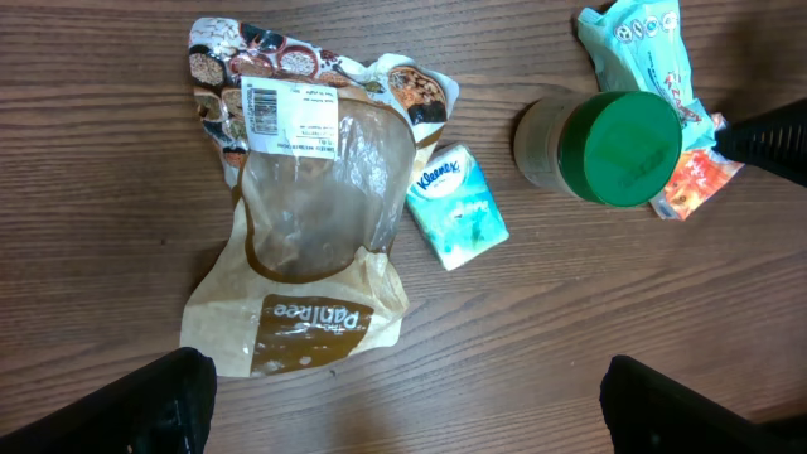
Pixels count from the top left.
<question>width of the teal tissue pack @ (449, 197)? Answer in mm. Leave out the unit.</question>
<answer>53</answer>
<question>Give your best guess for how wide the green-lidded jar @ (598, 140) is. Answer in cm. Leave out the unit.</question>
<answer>6.2</answer>
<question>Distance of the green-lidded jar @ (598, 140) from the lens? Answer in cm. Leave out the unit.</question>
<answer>22.5</answer>
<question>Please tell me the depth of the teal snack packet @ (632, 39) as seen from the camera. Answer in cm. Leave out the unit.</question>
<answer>27.6</answer>
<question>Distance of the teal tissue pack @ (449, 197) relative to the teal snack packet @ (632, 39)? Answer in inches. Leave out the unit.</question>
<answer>6.5</answer>
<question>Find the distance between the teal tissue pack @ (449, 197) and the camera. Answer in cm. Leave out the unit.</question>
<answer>27.3</answer>
